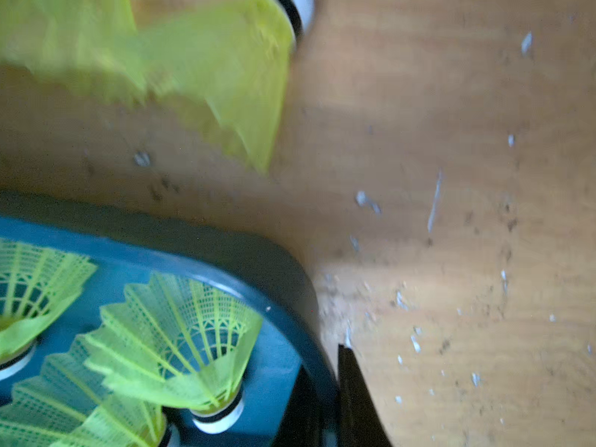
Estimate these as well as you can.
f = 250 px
### So how far away from us is the surface at (342, 338) in this picture? Use a full sentence.
Along the camera's viewing axis, the surface at (342, 338) is 15.0 cm out.

### what's the real distance the surface at (342, 338) to the surface at (364, 127)
Use a full sentence.
A straight line from the surface at (342, 338) to the surface at (364, 127) would be 11.4 cm long.

### Give me the range from the camera to the surface at (364, 127). Use a full sentence.
The surface at (364, 127) appears at a camera distance of 12.9 cm.

### Let me know the depth of the surface at (37, 307). Use a full sentence.
The surface at (37, 307) has a depth from the camera of 12.8 cm.

### Depth estimate for the surface at (585, 362), please. Use a full sentence.
Looking through the camera, the surface at (585, 362) is about 14.5 cm away.

### Is the surface at (205, 162) less than 20 cm out from the lens? (yes/no)
yes

